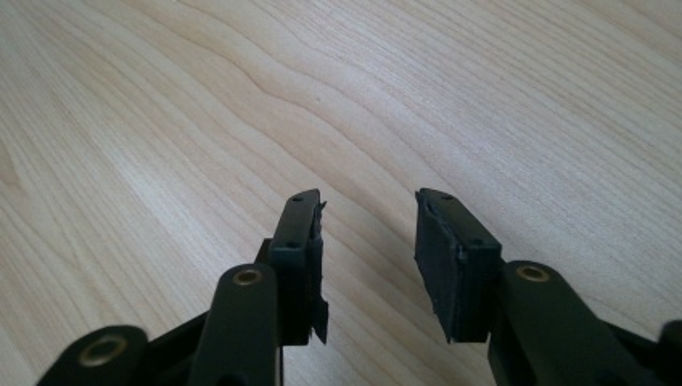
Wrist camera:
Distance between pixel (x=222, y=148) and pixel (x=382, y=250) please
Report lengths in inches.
3.1
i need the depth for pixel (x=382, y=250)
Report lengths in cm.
13.1
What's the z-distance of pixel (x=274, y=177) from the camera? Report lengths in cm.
14.2
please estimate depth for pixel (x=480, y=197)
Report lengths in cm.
13.1
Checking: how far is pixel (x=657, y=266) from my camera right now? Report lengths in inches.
4.7
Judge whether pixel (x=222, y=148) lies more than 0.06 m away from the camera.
yes
